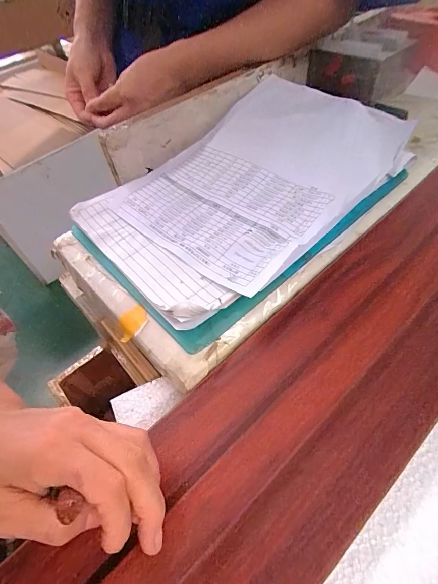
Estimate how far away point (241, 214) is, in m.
0.336
